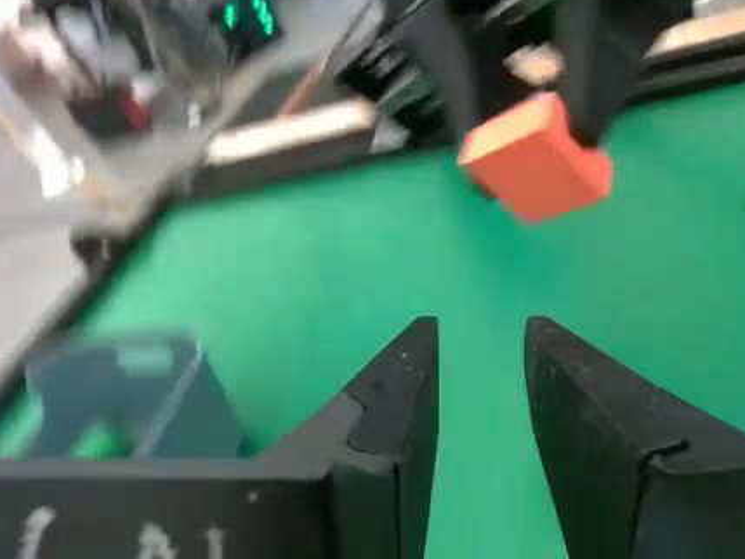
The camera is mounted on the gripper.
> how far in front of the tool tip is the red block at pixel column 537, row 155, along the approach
Ignoring sideways offset, the red block at pixel column 537, row 155 is ahead of the fingertips along the gripper's axis by 59mm.
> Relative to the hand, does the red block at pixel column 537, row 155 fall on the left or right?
To bring the tool in line with the red block at pixel column 537, row 155, nudge it right.
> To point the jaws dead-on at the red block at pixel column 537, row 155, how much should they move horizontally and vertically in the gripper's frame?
The sideways and vertical offset from the gripper's axis to the red block at pixel column 537, row 155 is 18mm to the right and 27mm up.
